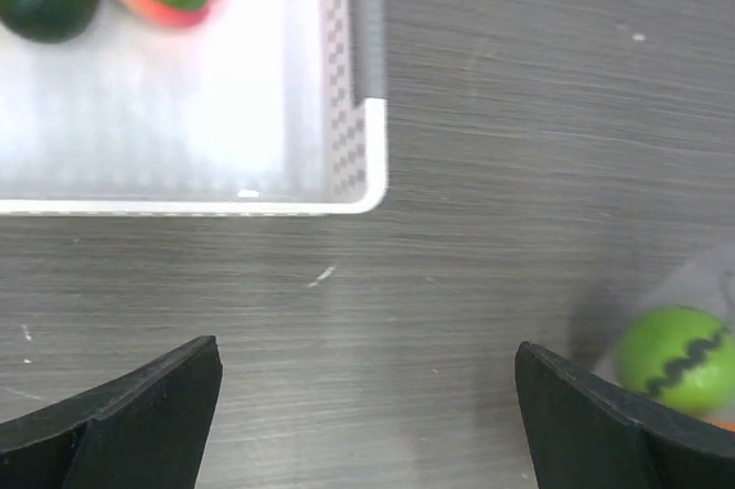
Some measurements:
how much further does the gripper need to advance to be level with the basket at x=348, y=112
Roughly 20.1 cm ahead of the tips.
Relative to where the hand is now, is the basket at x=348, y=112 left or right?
Going by the photo, left.
